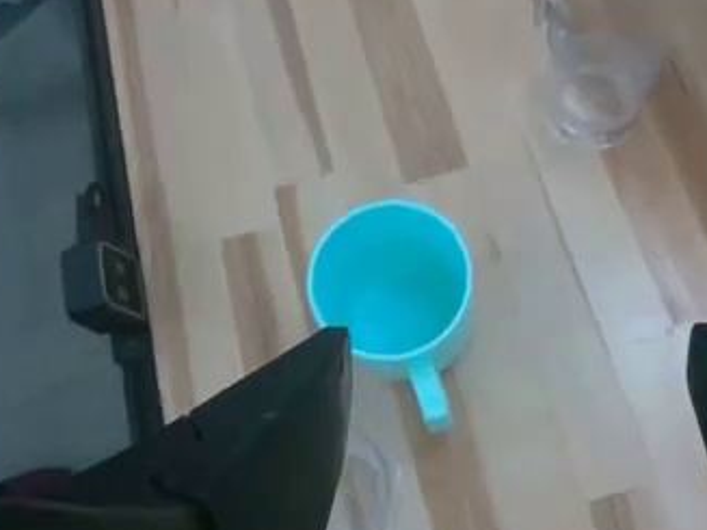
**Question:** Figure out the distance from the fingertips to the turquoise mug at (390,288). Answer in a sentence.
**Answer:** The gap from the gripper tips to the turquoise mug at (390,288) is around 0.319 m.

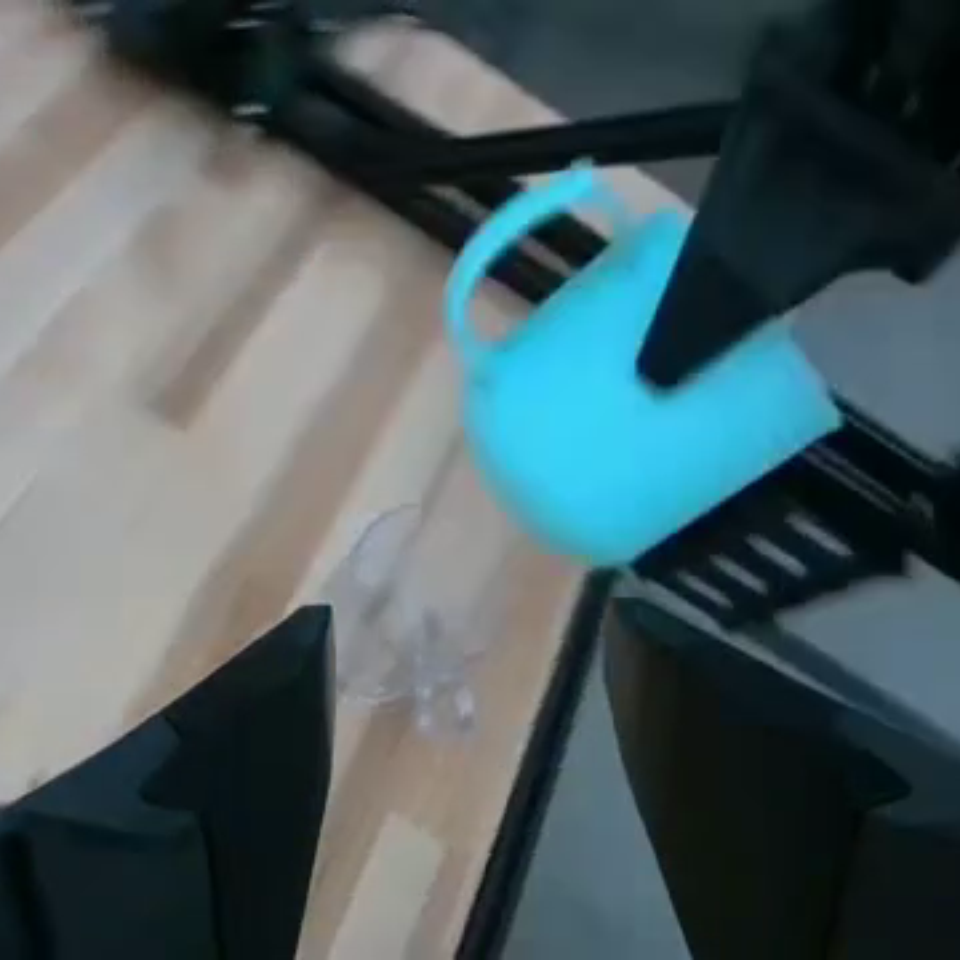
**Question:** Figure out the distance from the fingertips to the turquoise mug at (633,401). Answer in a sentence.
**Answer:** The gap from the gripper tips to the turquoise mug at (633,401) is around 0.148 m.

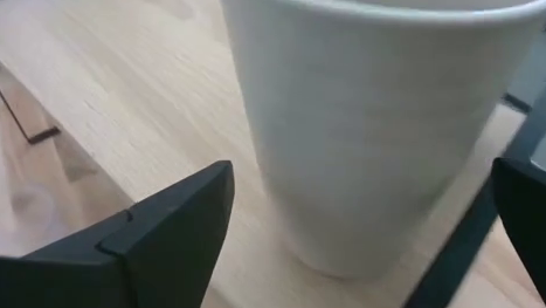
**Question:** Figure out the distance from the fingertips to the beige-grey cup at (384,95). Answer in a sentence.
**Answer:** The gap from the gripper tips to the beige-grey cup at (384,95) is around 0.039 m.

